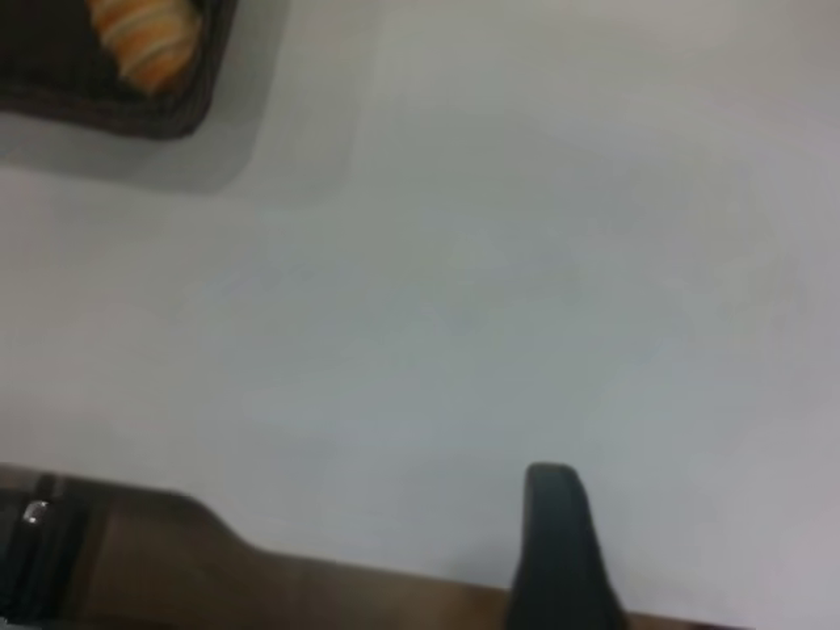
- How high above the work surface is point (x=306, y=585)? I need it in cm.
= 0.0
